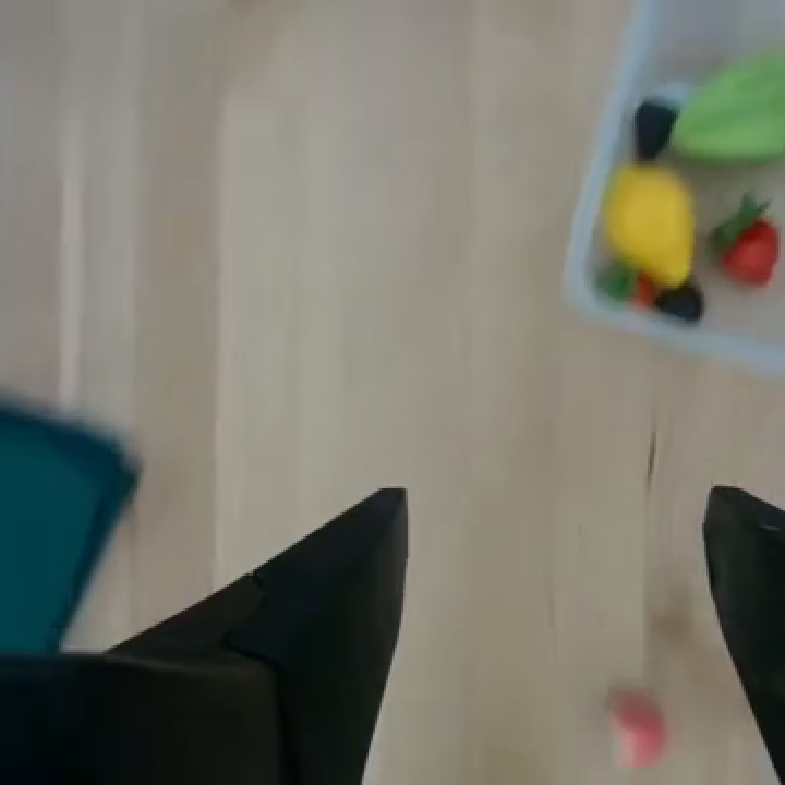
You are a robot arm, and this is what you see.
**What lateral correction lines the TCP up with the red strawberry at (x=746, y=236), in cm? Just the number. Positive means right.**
+12.7

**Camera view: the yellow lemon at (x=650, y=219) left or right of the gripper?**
right

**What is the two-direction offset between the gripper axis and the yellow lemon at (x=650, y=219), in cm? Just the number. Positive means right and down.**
+7.3, -2.2

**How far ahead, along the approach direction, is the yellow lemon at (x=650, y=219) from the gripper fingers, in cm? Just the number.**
24.9

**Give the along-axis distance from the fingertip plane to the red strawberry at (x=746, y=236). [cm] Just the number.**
27.0

